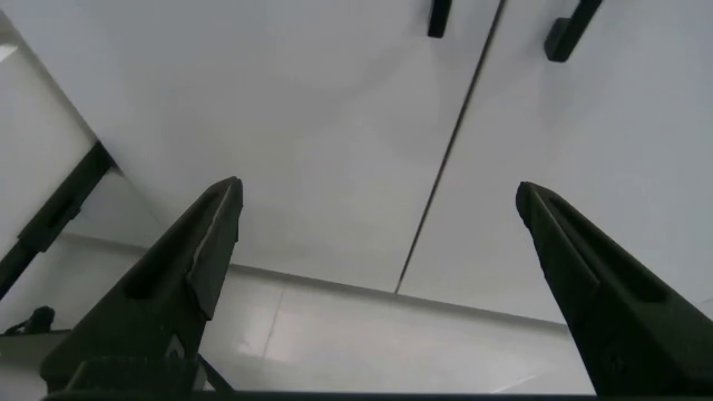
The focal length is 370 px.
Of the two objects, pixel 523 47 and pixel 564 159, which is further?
pixel 564 159

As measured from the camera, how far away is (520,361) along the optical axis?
663 millimetres

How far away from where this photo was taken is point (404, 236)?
489mm

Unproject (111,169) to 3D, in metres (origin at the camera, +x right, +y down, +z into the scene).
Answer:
(-0.347, -0.040, 0.518)

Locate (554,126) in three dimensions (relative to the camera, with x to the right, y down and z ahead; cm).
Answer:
(17.2, -6.1, 31.1)

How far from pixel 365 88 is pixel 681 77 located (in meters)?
0.23

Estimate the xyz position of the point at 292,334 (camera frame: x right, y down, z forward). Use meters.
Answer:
(-0.116, 0.259, 0.685)

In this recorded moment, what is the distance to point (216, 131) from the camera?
1.308 feet

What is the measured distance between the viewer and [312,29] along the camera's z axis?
0.934 ft

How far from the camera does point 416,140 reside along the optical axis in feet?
1.16

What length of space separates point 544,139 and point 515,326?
49.8cm

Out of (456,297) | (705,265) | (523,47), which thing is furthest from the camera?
(456,297)

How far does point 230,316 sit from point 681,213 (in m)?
0.70

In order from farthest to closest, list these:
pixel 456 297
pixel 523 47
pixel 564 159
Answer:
1. pixel 456 297
2. pixel 564 159
3. pixel 523 47

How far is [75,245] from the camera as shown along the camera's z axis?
0.77 metres

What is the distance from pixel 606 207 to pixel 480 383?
41.6cm

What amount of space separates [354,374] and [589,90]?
575 mm

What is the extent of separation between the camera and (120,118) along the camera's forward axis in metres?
0.41

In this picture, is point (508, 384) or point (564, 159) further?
point (508, 384)

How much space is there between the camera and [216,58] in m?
0.32

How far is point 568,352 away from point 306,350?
1.602 ft

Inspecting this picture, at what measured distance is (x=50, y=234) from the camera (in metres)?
0.41

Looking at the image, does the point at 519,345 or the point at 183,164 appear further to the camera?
the point at 519,345
